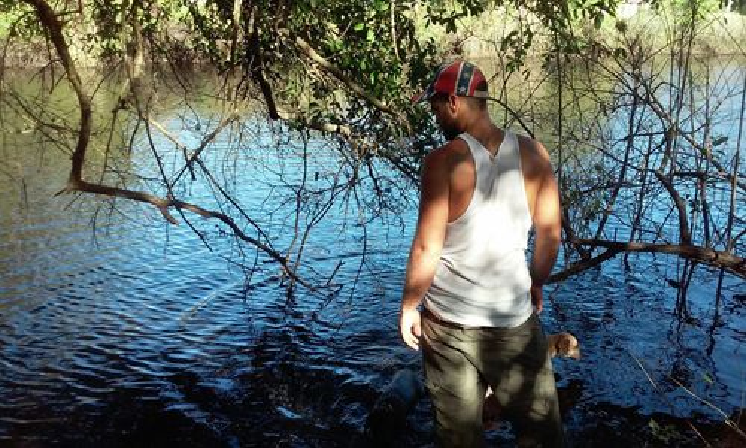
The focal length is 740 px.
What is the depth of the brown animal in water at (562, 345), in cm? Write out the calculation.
Edge pixels: (548, 345), (579, 345)
Physical span: about 15.5 cm
Span in the image = 579 - 548 = 31 px
Distance = focal length * physical span / span in the image = 740 * 15.5 / 31 = 370.0 cm
